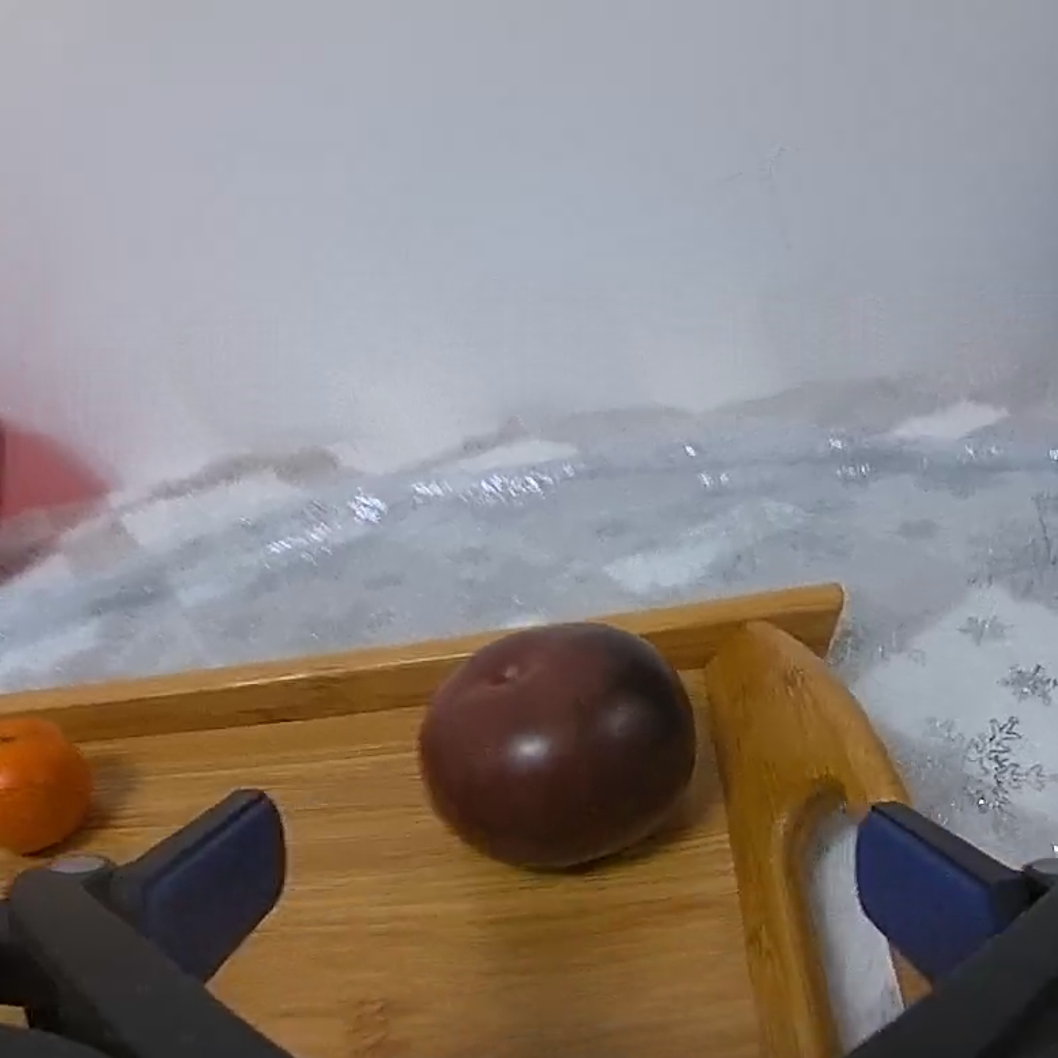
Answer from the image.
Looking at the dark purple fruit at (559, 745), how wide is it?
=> 7 cm, roughly.
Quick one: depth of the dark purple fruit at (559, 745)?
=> 22 cm from the camera.
